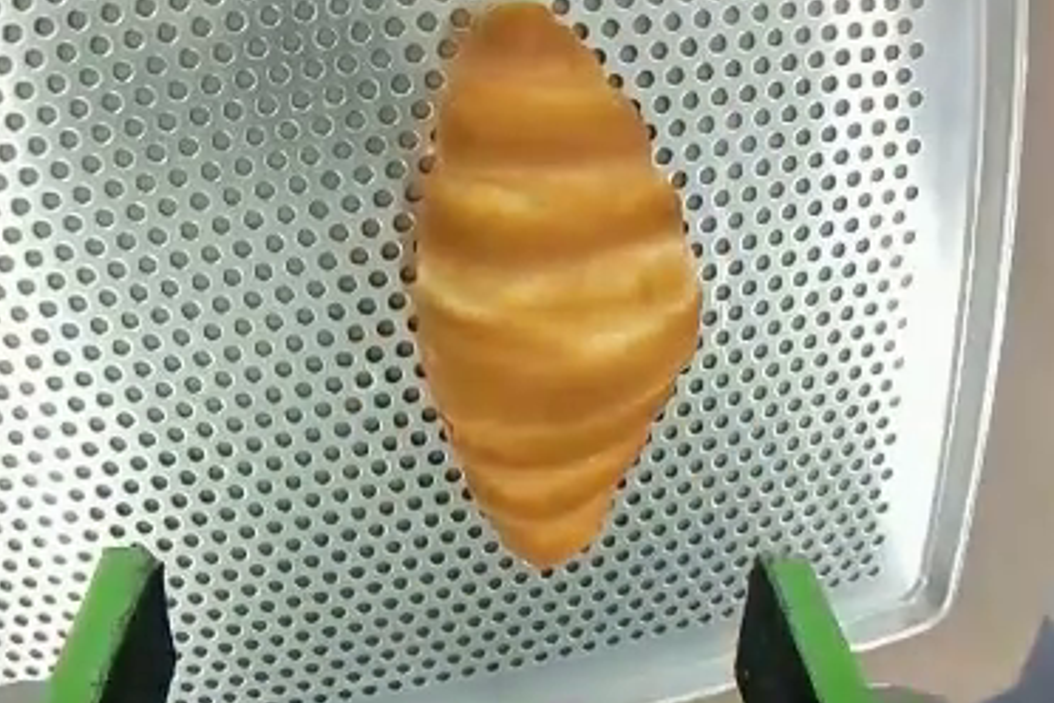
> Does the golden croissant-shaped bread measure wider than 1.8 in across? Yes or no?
Yes
